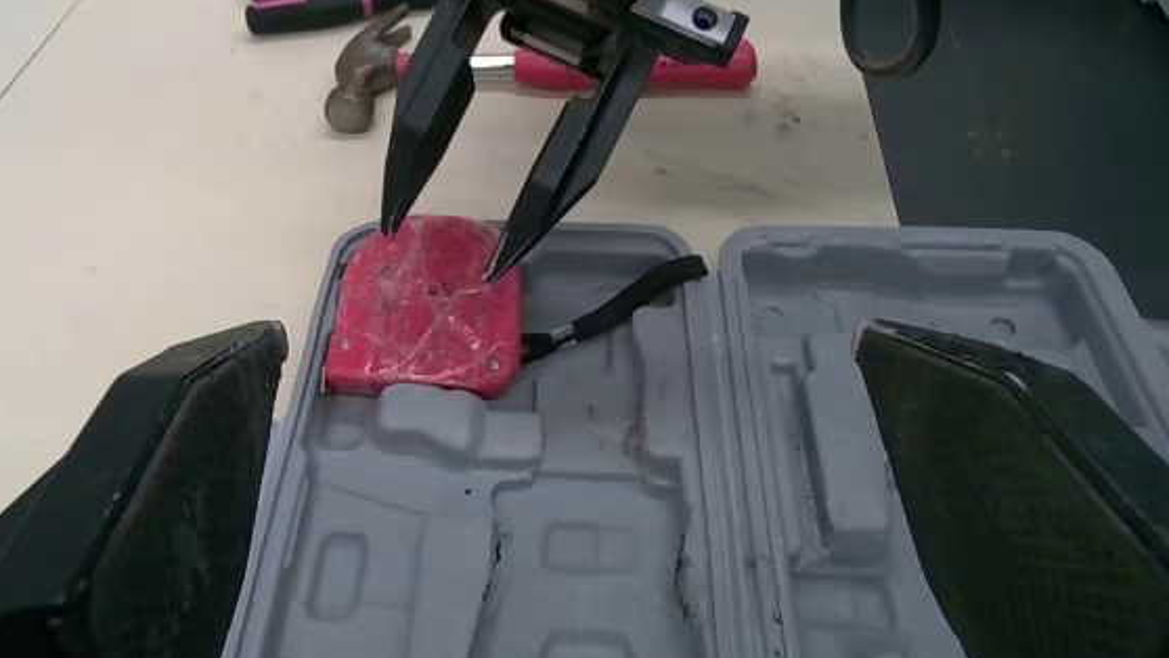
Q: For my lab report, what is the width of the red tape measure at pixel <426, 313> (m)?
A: 0.058 metres
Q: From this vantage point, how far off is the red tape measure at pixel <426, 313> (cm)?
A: 25.4 centimetres
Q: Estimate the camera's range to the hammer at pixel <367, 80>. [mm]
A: 350 millimetres
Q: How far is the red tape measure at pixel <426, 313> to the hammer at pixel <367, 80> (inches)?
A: 5.4 inches
